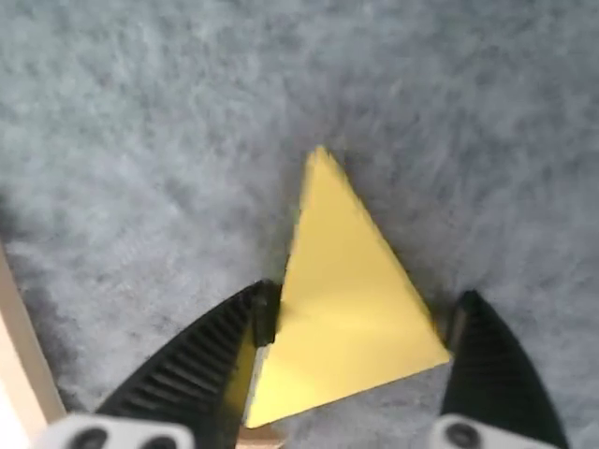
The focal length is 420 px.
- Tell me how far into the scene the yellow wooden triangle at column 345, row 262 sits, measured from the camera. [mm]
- That's 104 millimetres.
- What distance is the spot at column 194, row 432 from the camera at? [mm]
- The depth is 75 millimetres.
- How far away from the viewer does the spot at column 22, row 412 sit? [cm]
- Somewhere near 13.1 centimetres.
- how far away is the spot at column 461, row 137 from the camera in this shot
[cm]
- Around 9.2 centimetres.
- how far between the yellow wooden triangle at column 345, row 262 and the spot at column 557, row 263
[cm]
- 5.4 centimetres
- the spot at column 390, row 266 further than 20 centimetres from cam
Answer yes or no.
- No.
